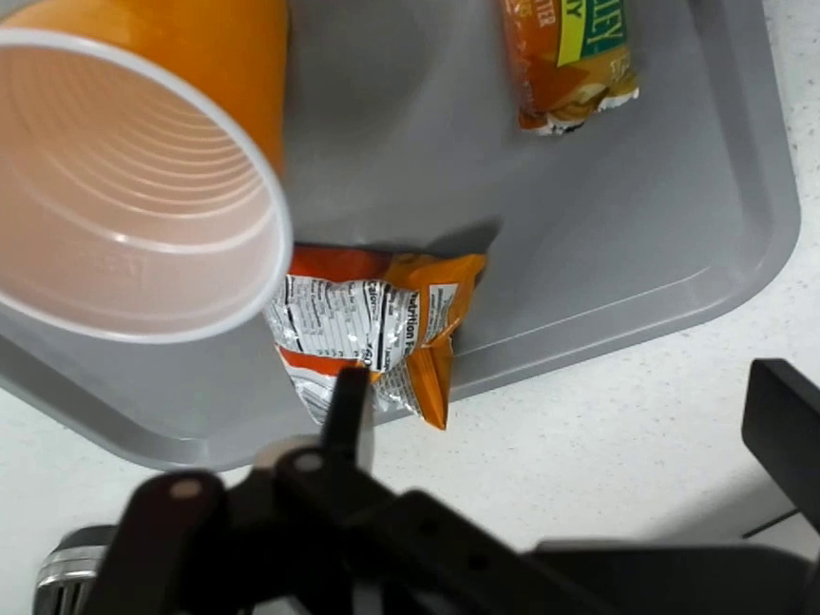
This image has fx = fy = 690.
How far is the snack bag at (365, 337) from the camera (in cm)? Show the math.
Physical size ≈ 8.7 cm
Opposite edges: (272, 332), (451, 342)
Apparent size = sqrt((451 - 272)^2 + (342 - 332)^2) = 179 px
Distance from the camera = focal length * physical size / apparent size = 690 * 8.7 / 179 = 33.5 cm
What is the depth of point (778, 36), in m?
0.260
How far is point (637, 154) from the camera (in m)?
0.296
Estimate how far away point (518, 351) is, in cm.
38.2
